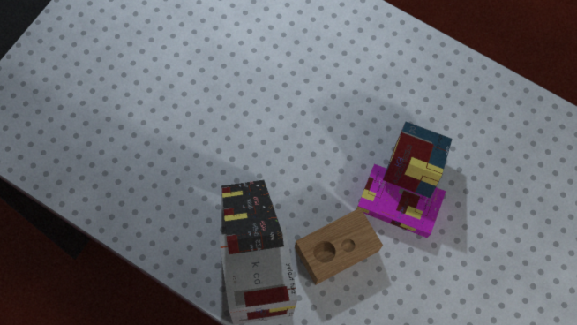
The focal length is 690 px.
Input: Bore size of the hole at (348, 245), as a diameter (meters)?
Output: 0.018
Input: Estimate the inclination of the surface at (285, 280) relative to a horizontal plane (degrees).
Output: 0
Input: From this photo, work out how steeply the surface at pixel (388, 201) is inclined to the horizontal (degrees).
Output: 0
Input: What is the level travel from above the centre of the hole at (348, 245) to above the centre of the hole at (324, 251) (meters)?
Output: 0.033
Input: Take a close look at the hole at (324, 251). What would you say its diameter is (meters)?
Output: 0.030
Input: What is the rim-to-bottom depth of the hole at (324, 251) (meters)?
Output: 0.009
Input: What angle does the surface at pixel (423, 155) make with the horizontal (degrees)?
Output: 24
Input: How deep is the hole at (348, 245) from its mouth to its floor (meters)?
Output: 0.004
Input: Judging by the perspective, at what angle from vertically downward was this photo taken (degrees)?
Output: 21
